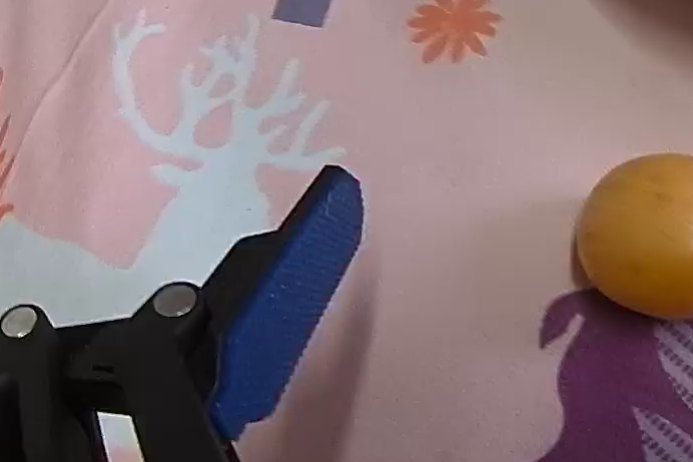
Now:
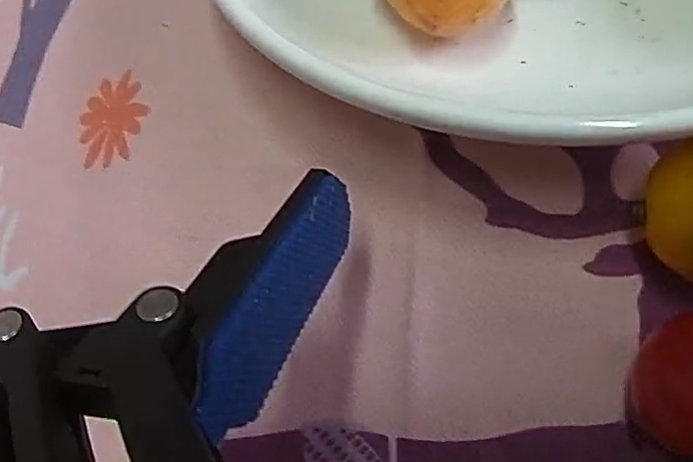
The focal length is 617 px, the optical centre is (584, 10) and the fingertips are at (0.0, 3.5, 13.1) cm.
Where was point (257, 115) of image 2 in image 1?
[620, 32]
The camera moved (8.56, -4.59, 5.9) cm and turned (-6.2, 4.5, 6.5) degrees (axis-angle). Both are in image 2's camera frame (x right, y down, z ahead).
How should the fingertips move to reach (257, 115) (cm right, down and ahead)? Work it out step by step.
Match in image 1: (620, 32)
Lens distortion: too large to triangulate
Depth ≈ 15.3 cm
Right of the camera ≈ -9.1 cm
Down from the camera ≈ 2.9 cm
Offset = (right, down, depth) - fingertips = (-9.1, 2.9, 15.3) - (0.0, 3.5, 13.1) = (-9.1, -0.6, 2.2) cm
Between the fingers? no
